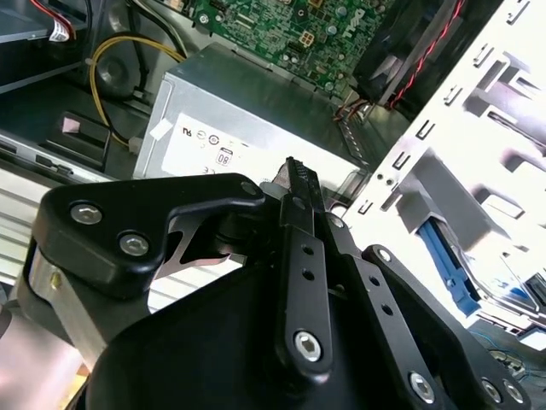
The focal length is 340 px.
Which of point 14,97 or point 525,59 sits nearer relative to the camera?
point 14,97

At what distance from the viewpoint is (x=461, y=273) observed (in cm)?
30.4

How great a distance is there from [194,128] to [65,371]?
0.362m

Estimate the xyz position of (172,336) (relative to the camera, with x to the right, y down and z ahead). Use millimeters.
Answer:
(-18, 24, 61)

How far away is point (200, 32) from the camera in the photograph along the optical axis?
31.5 cm

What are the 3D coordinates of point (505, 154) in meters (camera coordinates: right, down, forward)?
(0.258, -0.054, 0.369)

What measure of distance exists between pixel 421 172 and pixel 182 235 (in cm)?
35.1

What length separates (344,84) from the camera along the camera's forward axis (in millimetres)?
326

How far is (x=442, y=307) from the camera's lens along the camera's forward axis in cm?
9.8

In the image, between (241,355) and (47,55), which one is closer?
(241,355)

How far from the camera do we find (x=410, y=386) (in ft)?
0.205

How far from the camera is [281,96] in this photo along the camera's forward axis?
274mm

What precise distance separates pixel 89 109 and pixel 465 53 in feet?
0.981

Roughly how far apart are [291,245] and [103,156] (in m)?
0.182

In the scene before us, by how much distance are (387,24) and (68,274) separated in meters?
0.255

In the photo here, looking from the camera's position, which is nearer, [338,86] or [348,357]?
[348,357]

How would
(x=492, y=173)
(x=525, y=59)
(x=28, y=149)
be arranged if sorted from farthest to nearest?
(x=492, y=173), (x=525, y=59), (x=28, y=149)

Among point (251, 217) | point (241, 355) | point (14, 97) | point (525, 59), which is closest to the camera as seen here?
point (241, 355)

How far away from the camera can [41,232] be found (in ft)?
0.235

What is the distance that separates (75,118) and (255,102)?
0.116m

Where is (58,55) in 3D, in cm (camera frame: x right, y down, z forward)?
(-18.1, -12.5, 28.3)

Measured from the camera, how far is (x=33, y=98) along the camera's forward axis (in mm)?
275

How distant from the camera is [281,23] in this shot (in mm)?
300
